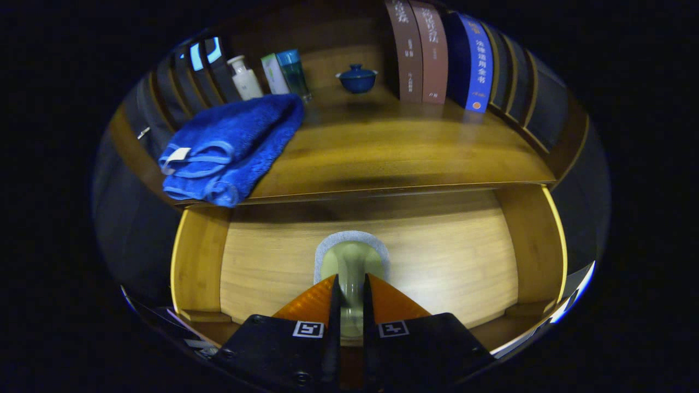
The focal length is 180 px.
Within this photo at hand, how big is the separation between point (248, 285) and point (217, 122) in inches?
10.91

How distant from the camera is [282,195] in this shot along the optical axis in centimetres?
14.4

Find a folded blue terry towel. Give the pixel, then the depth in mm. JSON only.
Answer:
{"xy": [229, 147], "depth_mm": 118}

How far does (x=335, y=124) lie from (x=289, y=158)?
0.263 feet

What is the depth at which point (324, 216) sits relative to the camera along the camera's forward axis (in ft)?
0.88

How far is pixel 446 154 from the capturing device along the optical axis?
0.486 feet

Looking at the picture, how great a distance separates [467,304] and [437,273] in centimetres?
7.6

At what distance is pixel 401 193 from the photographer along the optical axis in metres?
0.14

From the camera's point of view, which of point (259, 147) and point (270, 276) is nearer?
point (259, 147)

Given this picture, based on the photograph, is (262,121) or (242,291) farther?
(242,291)

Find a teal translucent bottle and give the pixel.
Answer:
(293, 71)

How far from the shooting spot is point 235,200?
129 mm

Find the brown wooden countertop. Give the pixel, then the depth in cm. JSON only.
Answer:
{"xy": [393, 147], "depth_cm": 16.2}

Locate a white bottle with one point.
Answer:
(246, 79)

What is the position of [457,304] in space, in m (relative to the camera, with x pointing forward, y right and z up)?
(0.171, 0.139, -0.154)

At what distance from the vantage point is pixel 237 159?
5.27 inches

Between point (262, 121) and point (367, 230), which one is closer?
point (262, 121)

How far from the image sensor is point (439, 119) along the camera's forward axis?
188 millimetres

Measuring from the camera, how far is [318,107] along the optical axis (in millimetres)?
245

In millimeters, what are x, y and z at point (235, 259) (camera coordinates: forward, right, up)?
(247, -205, -111)

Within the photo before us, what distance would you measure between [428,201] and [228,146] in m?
0.27
